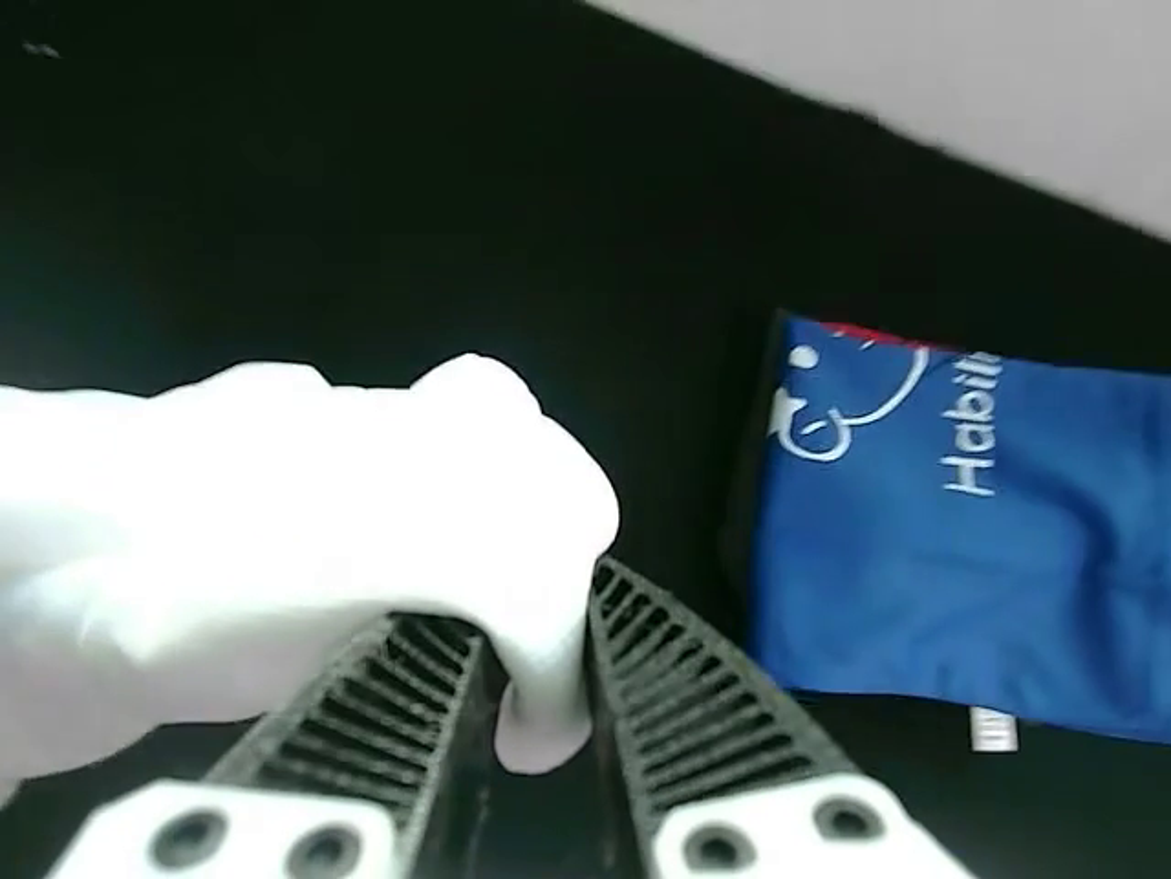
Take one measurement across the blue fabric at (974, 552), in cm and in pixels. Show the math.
Physical size ≈ 15.1 cm
Opposite edges: (952, 700), (1003, 359)
Size in pixels = √((1003 - 952)² + (700 - 359)²) = 345 px
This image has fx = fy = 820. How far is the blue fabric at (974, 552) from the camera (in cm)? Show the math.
Distance from the camera = focal length · physical size / size in pixels = 820 · 15.1 / 345 = 35.9 cm
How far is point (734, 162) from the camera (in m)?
0.44
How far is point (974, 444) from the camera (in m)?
0.35
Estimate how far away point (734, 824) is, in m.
0.08
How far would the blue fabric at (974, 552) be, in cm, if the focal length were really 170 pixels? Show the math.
Distance from the camera = focal length · physical size / size in pixels = 170 · 15.1 / 345 = 7.4 cm
